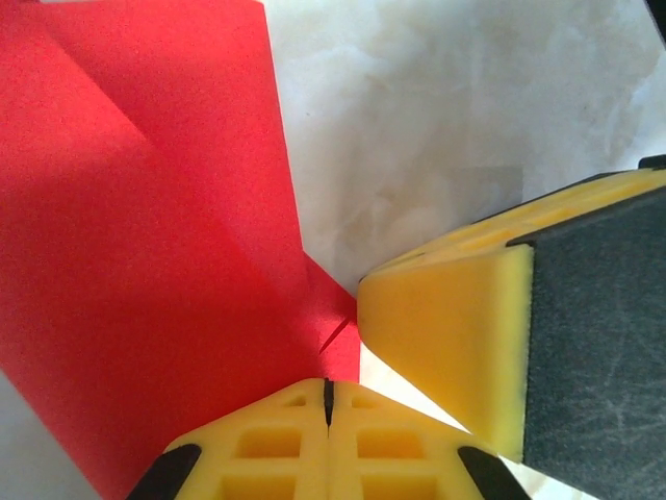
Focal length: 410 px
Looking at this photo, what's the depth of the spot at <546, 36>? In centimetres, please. 12.3
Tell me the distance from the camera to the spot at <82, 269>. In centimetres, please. 6.9
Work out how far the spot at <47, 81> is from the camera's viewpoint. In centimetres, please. 6.3
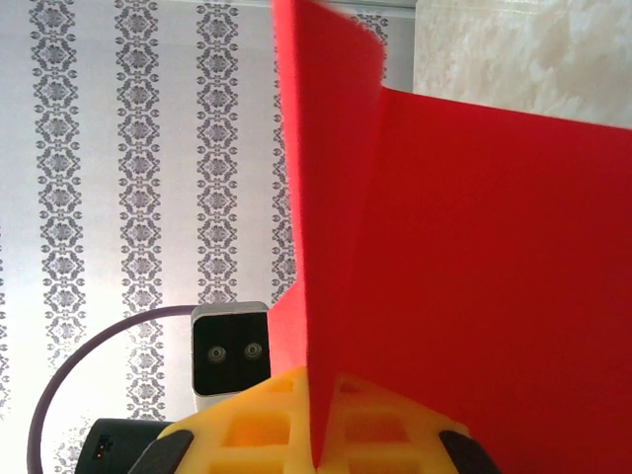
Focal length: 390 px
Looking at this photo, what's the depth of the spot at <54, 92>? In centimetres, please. 64.8
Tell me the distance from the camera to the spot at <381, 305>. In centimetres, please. 10.6
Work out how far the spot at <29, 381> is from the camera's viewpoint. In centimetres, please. 69.8
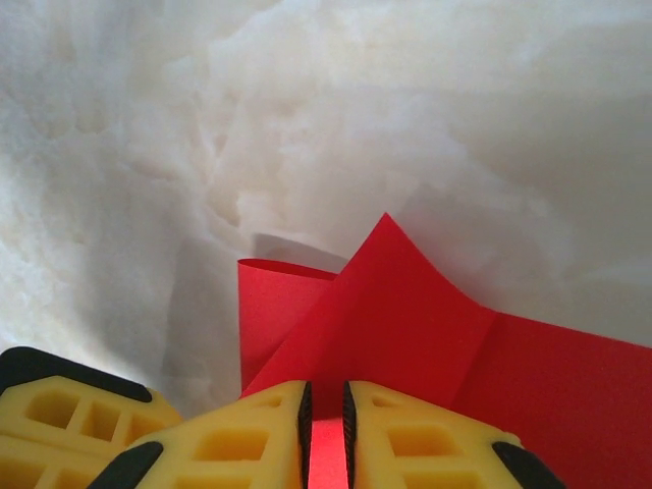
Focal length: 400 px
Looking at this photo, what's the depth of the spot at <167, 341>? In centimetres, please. 13.9
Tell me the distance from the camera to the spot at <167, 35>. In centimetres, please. 11.5
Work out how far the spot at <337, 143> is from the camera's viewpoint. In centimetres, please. 9.1
